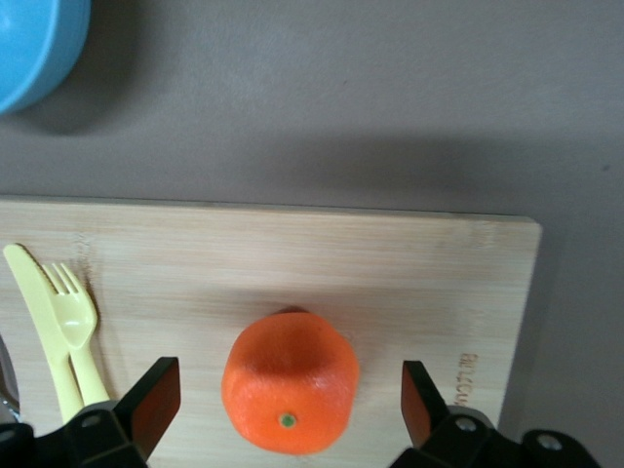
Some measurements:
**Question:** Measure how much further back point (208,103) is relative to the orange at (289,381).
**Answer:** 0.028 meters

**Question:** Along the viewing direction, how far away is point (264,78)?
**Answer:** 0.203 meters

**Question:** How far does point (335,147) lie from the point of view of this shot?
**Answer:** 0.212 meters

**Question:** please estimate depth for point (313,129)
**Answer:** 0.209 meters

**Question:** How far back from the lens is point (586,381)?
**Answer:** 0.248 meters

